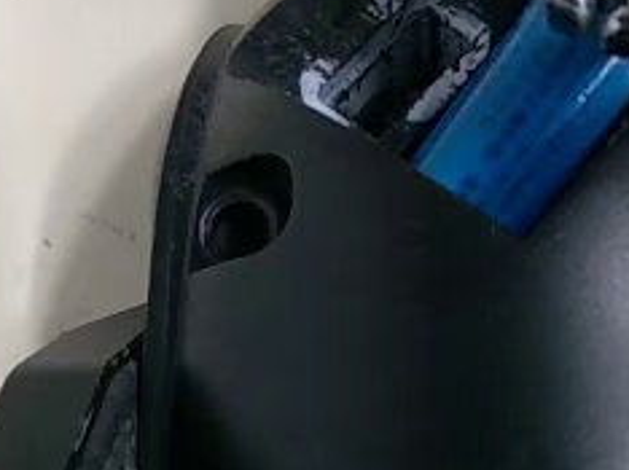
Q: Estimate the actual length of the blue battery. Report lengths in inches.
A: 0.6
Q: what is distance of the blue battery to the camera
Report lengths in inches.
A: 3.0
